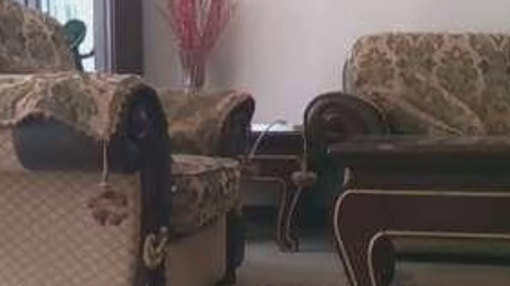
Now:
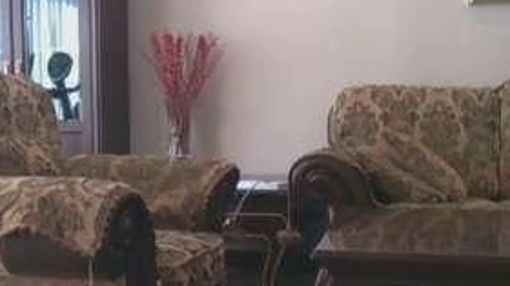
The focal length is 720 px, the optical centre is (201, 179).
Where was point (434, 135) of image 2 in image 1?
[451, 81]
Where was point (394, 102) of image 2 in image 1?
[410, 49]
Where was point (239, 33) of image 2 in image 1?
out of view
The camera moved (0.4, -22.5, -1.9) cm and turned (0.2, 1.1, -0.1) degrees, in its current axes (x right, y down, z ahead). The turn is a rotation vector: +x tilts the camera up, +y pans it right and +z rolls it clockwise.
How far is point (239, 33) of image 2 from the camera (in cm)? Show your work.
Match in image 1: out of view, so can't triangulate
Depth by eye ≈ 369.8 cm
